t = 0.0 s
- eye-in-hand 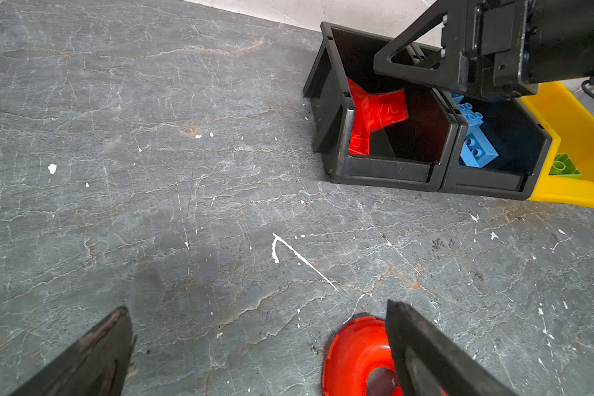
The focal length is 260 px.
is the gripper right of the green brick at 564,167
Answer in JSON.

{"value": false}

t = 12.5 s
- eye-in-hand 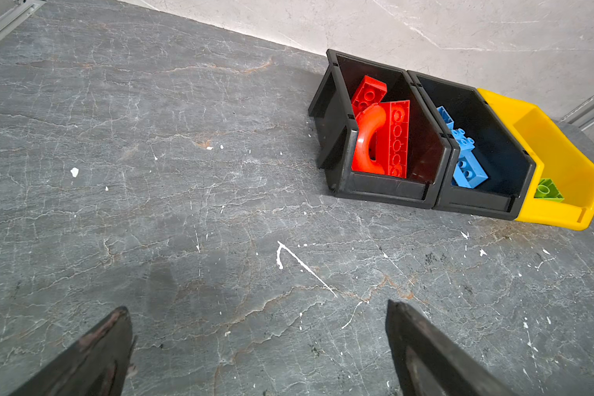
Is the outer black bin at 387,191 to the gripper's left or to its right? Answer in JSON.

{"value": "right"}

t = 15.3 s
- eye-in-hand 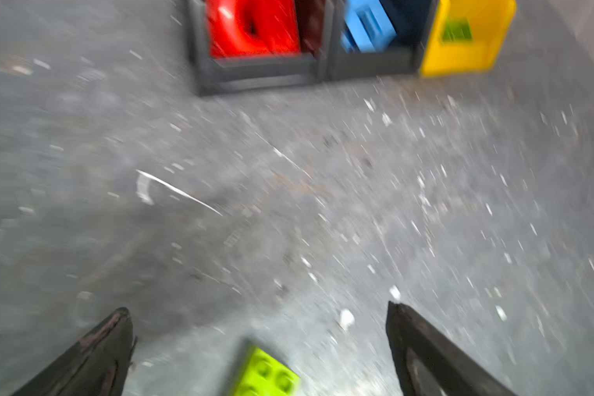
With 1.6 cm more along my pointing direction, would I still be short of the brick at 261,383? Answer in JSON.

{"value": true}

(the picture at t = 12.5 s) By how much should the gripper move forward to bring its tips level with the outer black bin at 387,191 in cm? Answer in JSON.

{"value_cm": 18}

